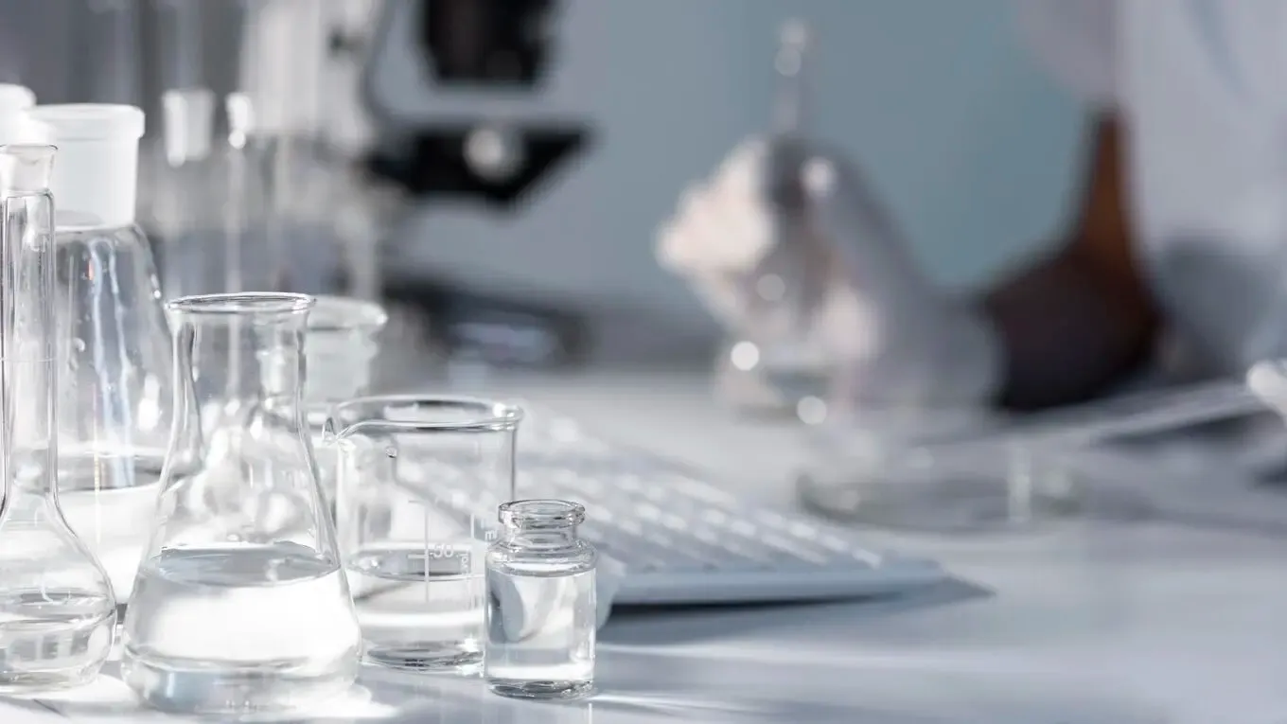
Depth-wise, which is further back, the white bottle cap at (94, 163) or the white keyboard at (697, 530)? I think the white keyboard.
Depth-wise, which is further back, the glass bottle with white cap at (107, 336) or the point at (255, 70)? I think the point at (255, 70).
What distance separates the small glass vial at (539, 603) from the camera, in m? Looks like 0.677 m.
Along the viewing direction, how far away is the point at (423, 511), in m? The point at (423, 511) sits about 0.702 m away.
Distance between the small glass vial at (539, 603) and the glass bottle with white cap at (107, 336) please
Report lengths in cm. I get 15.2 cm.
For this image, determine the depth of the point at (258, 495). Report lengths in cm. Depth: 66.6 cm.
